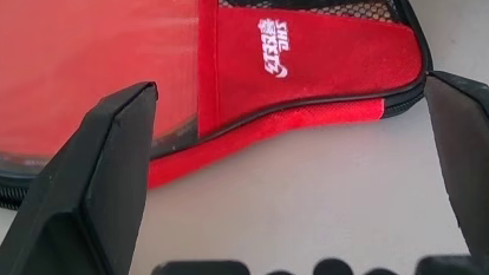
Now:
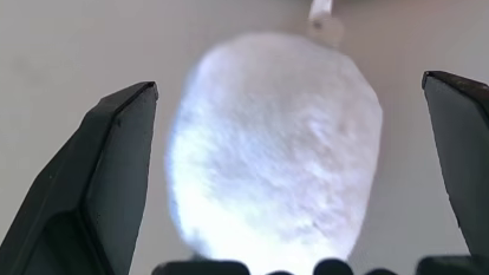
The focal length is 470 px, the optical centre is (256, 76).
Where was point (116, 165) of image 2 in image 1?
on the gripper
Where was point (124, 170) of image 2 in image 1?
on the gripper
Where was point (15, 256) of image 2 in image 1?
on the gripper
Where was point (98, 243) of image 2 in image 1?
on the gripper
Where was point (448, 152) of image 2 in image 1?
on the gripper
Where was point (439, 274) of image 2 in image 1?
on the gripper
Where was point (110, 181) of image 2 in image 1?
on the gripper
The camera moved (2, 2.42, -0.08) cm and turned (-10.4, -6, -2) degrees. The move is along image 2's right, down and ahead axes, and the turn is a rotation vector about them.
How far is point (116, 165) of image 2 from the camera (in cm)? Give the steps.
In image 1: it moves with the camera, so can't triangulate
Estimated depth ≈ 9.7 cm
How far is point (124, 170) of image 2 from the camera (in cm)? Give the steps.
In image 1: it moves with the camera, so can't triangulate
Estimated depth ≈ 10.2 cm
